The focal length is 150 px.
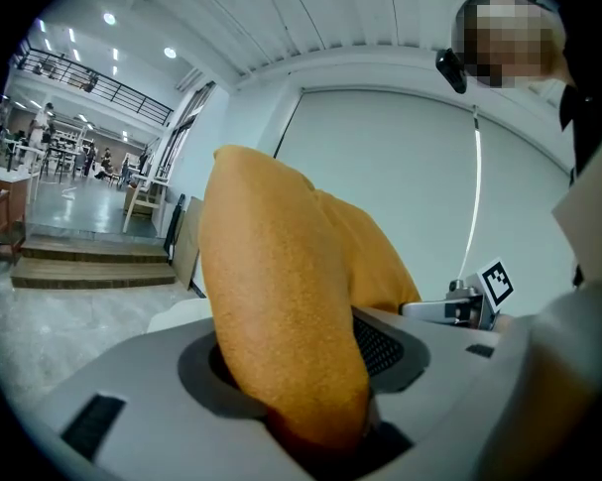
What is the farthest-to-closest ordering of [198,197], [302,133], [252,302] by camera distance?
[198,197] > [302,133] > [252,302]

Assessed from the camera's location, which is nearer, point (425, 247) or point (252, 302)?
point (252, 302)

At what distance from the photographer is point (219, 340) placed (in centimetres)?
6.8

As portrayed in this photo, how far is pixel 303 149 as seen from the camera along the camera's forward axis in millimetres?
1247

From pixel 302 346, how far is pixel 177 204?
8.279ft

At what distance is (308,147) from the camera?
48.19 inches

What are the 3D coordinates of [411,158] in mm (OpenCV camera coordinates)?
(780, -583, 828)

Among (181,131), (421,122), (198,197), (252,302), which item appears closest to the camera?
(252,302)

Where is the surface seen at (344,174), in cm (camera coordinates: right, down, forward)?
(33.3, -51.0, 105.9)

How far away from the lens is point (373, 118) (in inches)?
37.51

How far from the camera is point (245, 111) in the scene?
1.397 meters

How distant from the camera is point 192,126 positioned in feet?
7.287

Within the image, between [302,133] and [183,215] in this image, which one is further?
[183,215]

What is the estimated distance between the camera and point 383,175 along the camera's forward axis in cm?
92.1

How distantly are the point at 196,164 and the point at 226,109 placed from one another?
0.925 m

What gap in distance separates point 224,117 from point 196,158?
0.720 meters

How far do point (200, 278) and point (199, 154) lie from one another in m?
1.750

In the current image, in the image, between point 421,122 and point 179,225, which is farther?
point 179,225

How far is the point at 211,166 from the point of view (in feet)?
5.101

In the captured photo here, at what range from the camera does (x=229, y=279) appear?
0.070 meters

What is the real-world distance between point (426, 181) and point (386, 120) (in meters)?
0.619

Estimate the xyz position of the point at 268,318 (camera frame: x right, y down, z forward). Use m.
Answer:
(-0.015, 0.036, 0.064)

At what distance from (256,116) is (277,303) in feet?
6.140
